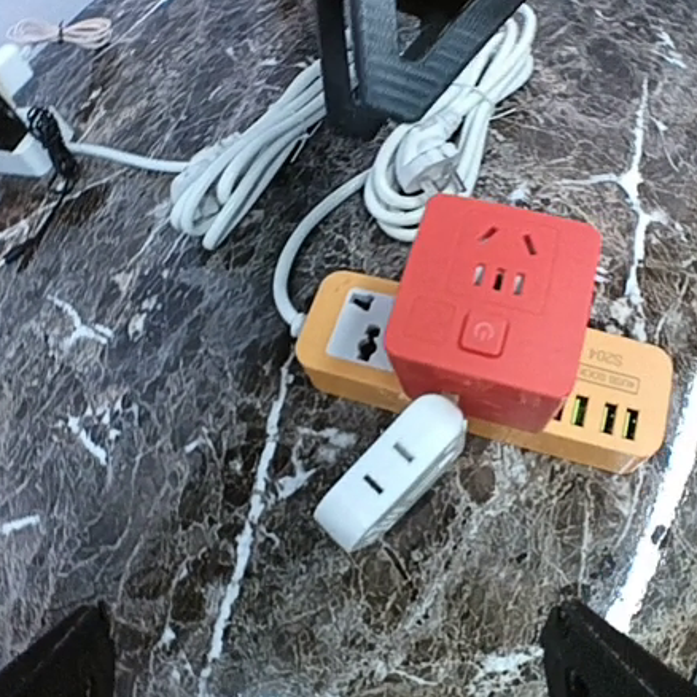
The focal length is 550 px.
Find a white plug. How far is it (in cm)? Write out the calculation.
Location: (419, 446)
Edges: (333, 539), (455, 407)
Span in pixels = sqrt((455 - 333)**2 + (539 - 407)**2) = 180 px
Real span ~ 5.4 cm
Depth = focal length * real span / span in pixels = 550 * 5.4 / 180 = 16.5 cm
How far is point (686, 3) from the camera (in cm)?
31.3
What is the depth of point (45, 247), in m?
0.35
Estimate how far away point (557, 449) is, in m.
0.21
